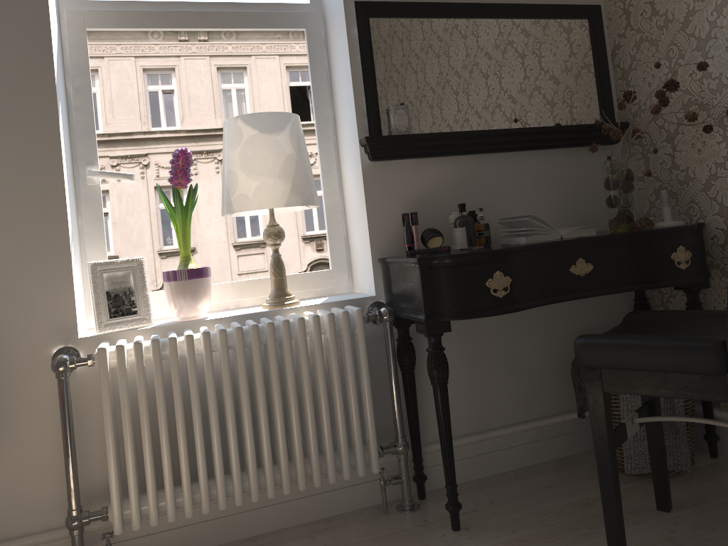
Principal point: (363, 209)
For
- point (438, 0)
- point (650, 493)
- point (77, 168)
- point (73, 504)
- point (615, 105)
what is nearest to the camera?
point (73, 504)

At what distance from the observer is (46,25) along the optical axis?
1918 millimetres

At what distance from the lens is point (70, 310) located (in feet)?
6.17

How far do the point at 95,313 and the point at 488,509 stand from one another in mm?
1373

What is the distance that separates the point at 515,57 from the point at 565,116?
0.31 m

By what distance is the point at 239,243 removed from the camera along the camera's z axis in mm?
2300

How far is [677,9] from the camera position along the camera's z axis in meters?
2.24

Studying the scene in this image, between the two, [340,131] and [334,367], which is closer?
[334,367]

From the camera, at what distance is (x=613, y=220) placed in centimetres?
224

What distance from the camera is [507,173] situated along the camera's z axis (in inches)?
93.8

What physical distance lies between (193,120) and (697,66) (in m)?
1.71

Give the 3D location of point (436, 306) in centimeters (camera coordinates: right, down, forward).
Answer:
(22, 29, 186)

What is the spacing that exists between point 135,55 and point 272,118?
1.95 ft

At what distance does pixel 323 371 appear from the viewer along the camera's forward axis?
194cm

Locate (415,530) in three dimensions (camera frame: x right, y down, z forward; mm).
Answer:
(157, 973, 1906)

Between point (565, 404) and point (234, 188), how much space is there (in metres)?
1.48

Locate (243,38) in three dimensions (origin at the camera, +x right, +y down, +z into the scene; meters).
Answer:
(-0.45, -0.65, 2.36)

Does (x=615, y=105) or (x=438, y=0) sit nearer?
(x=438, y=0)

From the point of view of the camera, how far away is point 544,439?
2.34 meters

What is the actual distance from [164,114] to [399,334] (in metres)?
1.14

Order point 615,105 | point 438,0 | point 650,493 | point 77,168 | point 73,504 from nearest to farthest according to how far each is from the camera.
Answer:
point 73,504 → point 650,493 → point 77,168 → point 438,0 → point 615,105

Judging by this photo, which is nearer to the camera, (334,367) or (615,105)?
(334,367)

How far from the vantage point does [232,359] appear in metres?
2.01
